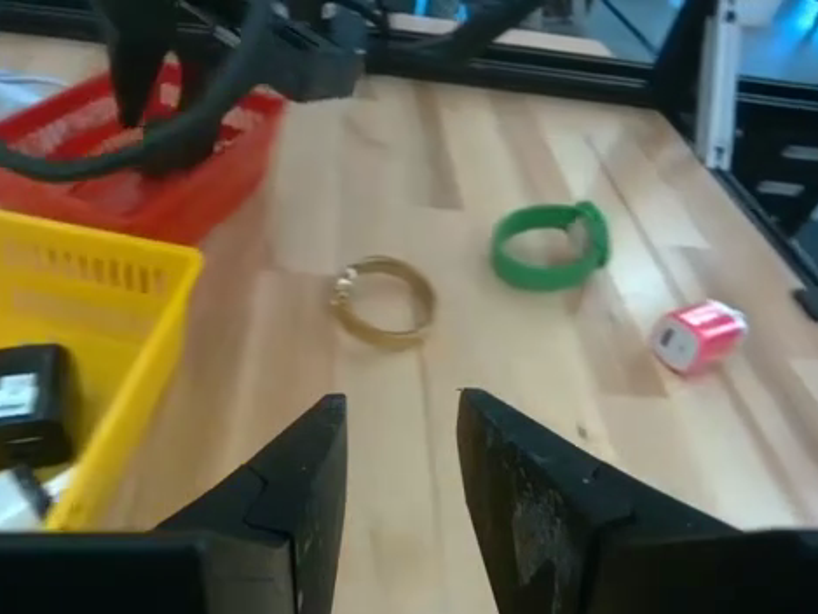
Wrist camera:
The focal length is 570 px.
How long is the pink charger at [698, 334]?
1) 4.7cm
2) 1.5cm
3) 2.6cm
1
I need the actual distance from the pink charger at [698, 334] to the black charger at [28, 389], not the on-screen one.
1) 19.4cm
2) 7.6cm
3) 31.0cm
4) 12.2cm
3
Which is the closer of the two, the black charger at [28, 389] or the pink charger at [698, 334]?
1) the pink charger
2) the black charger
2
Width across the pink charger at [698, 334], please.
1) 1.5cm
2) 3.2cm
2
